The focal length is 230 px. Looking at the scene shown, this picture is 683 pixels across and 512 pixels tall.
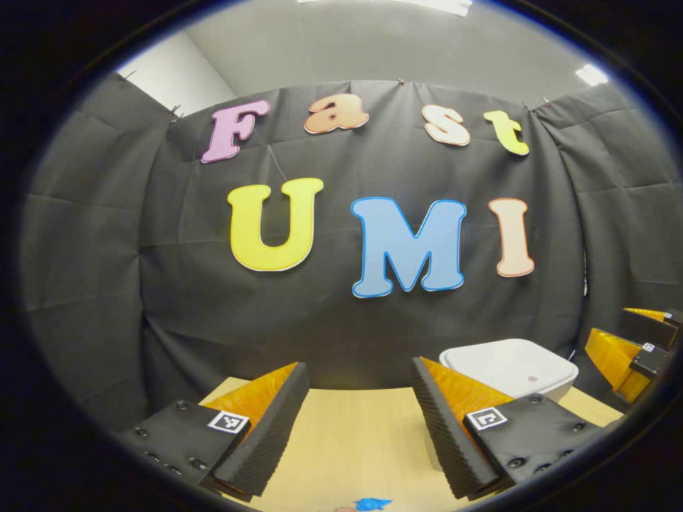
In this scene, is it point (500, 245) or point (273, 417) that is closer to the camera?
point (273, 417)

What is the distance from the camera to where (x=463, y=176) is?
27.45 inches

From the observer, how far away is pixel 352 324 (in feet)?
2.212

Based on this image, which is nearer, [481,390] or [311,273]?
[481,390]

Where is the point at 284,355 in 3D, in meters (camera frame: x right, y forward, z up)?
(-0.197, 0.676, -0.375)

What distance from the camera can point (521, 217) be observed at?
675 millimetres

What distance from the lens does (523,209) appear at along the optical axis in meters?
0.677

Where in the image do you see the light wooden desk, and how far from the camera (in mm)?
(357, 434), 425 mm

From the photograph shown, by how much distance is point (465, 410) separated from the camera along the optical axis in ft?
0.191

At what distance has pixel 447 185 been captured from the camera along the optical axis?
0.698m

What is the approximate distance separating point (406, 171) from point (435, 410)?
0.777 metres

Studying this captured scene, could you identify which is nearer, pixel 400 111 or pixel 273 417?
pixel 273 417

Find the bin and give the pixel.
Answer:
[510, 365]

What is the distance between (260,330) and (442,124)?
3.663 ft

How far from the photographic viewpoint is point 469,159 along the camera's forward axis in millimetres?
700

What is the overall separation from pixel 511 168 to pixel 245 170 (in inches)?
42.00

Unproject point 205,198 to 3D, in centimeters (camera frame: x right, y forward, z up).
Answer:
(-51.7, 72.6, 24.7)

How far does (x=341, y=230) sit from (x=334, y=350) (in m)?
0.437

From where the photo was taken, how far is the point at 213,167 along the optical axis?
740 millimetres

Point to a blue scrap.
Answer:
(371, 503)
